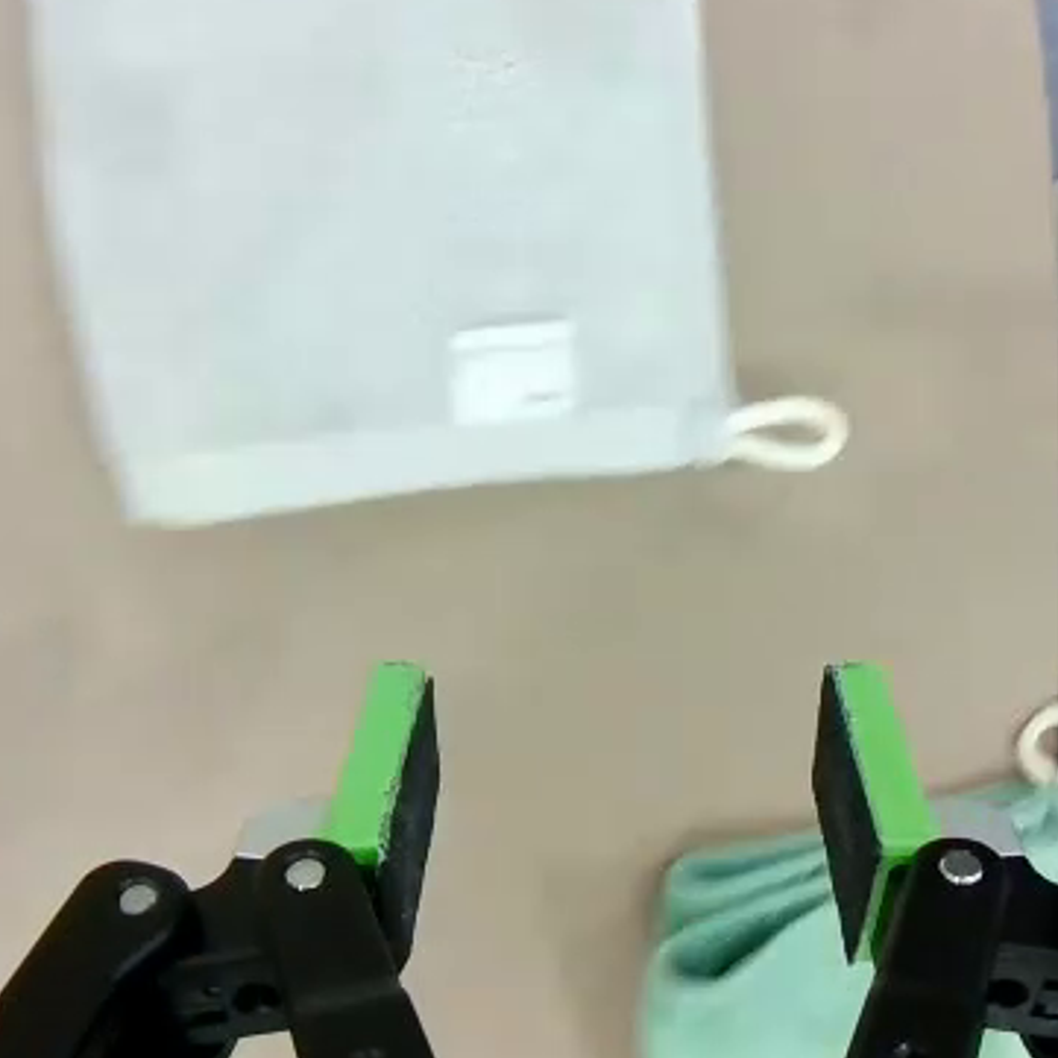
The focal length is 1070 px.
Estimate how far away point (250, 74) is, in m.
0.261
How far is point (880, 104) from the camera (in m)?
0.294
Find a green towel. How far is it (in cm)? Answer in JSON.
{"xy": [748, 994], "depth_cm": 32.9}
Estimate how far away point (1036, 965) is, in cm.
9.0
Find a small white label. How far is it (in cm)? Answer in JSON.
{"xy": [514, 373], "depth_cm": 29.2}
